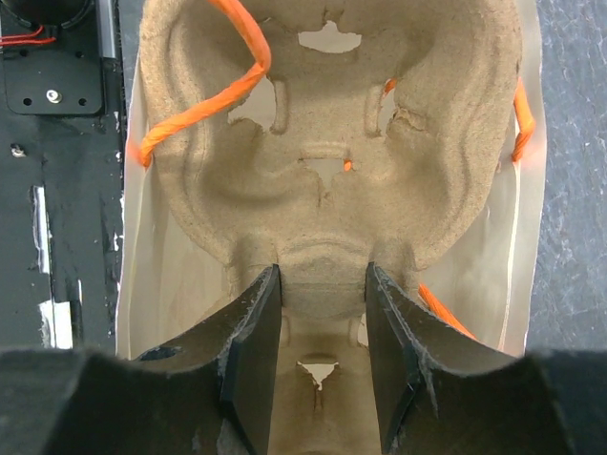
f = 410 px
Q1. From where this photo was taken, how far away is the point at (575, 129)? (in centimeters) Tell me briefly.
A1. From the lens, the point at (575, 129) is about 46.2 cm away.

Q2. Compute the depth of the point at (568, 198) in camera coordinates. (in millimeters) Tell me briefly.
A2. The distance between the lens and the point at (568, 198) is 457 mm.

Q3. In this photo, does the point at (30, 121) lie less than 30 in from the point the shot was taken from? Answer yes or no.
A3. Yes.

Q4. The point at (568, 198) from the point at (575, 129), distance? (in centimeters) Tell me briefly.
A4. Measured point to point, the point at (568, 198) and the point at (575, 129) are 8.3 cm apart.

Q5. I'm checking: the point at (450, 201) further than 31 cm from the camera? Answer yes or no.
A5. No.

